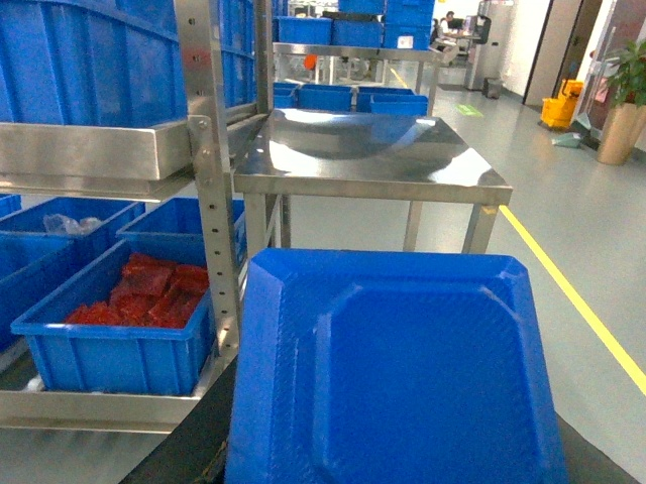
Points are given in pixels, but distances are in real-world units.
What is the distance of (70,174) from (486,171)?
2.484 ft

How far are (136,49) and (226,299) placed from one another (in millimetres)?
481

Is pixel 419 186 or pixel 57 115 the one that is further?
pixel 419 186

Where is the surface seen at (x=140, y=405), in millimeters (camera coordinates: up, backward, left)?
(-317, -837, 393)

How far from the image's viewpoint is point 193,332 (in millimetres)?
809

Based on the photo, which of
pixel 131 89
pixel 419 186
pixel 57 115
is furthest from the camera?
pixel 419 186

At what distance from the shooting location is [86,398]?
828mm

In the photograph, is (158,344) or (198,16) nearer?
(198,16)

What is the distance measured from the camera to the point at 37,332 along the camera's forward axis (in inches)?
30.76

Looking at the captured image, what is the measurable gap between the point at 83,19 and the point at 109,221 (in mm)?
947

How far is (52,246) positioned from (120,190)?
0.78 metres

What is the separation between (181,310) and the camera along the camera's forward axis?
40.22 inches

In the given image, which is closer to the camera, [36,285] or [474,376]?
[474,376]

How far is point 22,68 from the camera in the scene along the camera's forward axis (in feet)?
1.68

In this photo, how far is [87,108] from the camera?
54.4 centimetres

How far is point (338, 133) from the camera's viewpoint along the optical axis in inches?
43.24

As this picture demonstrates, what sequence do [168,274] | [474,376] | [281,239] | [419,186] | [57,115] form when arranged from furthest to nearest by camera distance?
[281,239] → [168,274] → [419,186] → [57,115] → [474,376]

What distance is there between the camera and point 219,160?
695mm

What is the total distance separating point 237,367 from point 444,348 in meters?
0.04

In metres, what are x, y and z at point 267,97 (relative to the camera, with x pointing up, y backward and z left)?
(0.475, -1.244, 0.195)

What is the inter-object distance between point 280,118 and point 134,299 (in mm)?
641

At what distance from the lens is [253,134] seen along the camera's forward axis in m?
1.06

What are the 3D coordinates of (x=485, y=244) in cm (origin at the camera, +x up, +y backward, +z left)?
(1.7, -87.4, -32.8)
